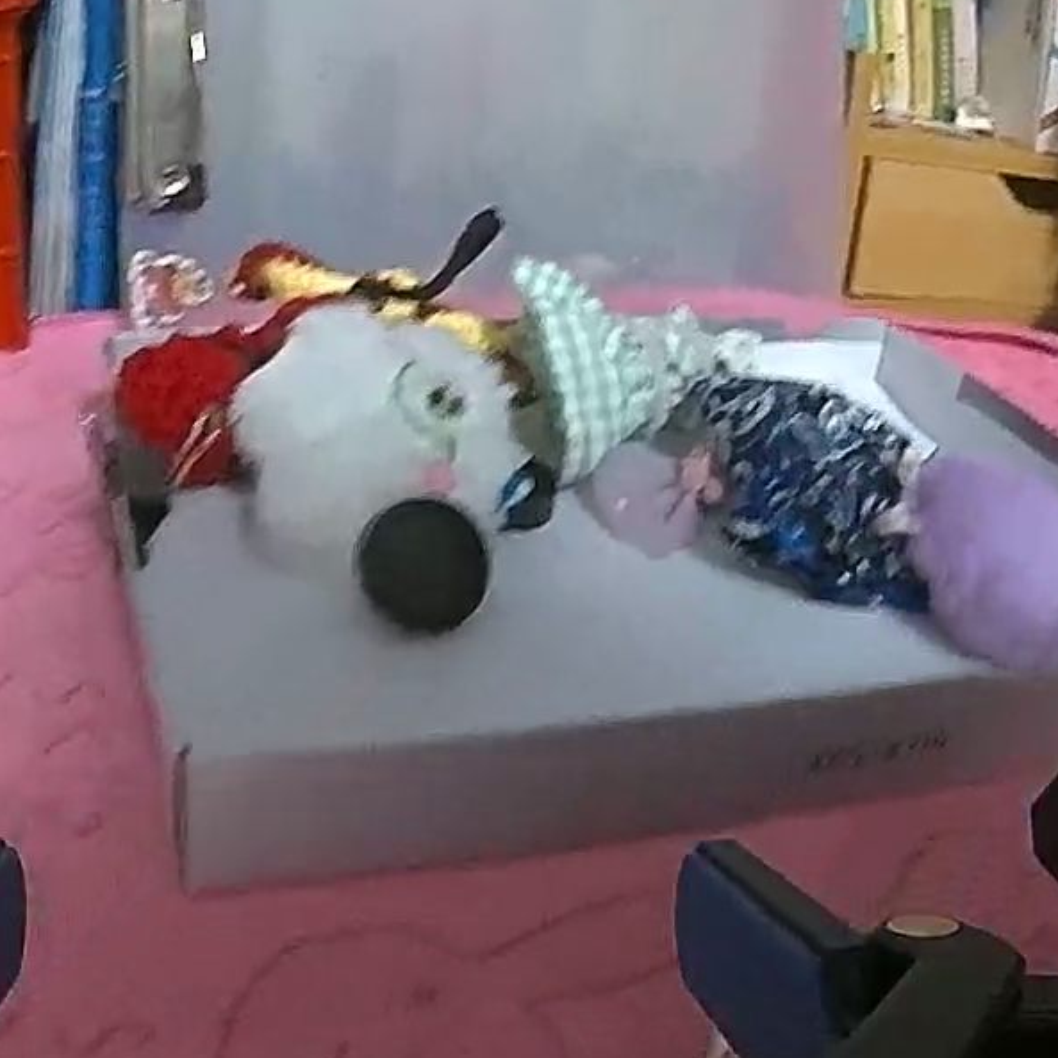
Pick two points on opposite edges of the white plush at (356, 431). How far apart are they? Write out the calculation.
Real span ≈ 7.5 cm
Edges: (242, 459), (509, 394)
Span in pixels = √((509 - 242)² + (459 - 394)²) = 275 px
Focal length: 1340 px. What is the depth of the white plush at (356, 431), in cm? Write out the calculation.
Depth = focal length × real span / span in pixels = 1340 × 7.5 / 275 = 36.5 cm
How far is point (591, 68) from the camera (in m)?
0.52
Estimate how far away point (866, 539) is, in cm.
34.8
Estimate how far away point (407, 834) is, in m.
0.25
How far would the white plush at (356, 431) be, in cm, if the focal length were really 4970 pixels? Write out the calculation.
Depth = focal length × real span / span in pixels = 4970 × 7.5 / 275 = 135.5 cm
